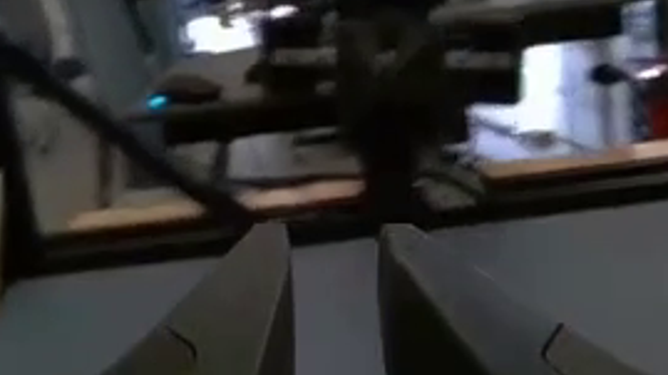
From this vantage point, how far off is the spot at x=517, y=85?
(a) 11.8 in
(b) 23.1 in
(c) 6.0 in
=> b
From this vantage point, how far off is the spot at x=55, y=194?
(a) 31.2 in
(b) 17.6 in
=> a
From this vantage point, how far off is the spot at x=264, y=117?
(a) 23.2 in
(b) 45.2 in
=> b
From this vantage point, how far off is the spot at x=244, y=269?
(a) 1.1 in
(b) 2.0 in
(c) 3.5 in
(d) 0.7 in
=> c
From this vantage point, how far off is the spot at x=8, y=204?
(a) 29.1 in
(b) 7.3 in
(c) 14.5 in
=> a
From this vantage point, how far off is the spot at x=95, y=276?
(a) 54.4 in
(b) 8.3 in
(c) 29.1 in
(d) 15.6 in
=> c
